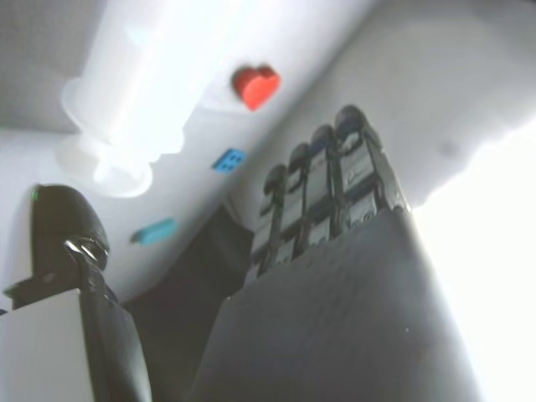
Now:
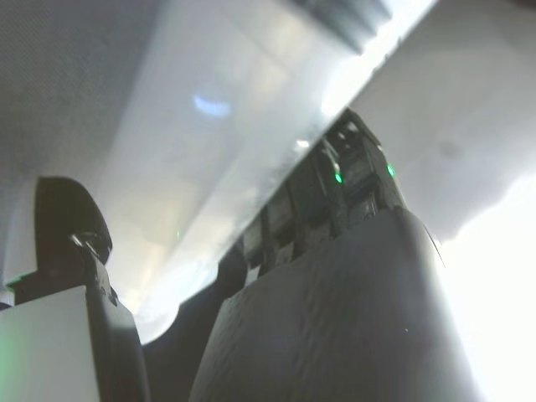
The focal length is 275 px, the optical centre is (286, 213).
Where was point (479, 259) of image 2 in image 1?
[446, 224]
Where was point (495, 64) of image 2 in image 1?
[464, 38]
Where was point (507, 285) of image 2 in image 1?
[472, 251]
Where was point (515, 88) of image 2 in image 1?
[481, 59]
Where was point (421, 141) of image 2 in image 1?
[396, 106]
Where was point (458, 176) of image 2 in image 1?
[428, 141]
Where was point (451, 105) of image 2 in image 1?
[424, 73]
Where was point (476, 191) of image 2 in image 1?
[444, 156]
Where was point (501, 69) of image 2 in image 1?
[469, 43]
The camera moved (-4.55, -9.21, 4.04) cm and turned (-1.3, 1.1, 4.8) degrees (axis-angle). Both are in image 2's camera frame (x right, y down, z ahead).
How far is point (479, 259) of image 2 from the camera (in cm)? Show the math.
Match in image 1: (446, 224)
Lens distortion: small
Corrected for the turn = (446, 224) rotated by (1.3, -1.1, -4.8) degrees = (439, 205)
Parallax in y = 205 − 259 = -54 px
Pixels from centre = 205 − 213 = -8 px
Depth = (focal length × move down − pixels from centre × move ahead) ÷ parallax = (275 × (-9.21) − (-8) × 4.04) ÷ (-54) = (-2532.75 − (-32.32)) ÷ (-54) = -2500.43 ÷ (-54) = 46.3 cm
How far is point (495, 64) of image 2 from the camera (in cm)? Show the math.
Match in image 1: (464, 38)
Lens distortion: small
Corrected for the turn = (464, 38) rotated by (1.3, -1.1, -4.8) degrees = (444, 17)
Parallax in x = 444 − 495 = -51 px
Pixels from centre = 444 − 286 = 158 px
Depth = (focal length × move right − pixels from centre × move ahead) ÷ parallax = (275 × (-4.55) − 158 × 4.04) ÷ (-51) = (-1251.25 − 638.32) ÷ (-51) = -1889.57 ÷ (-51) = 37.1 cm
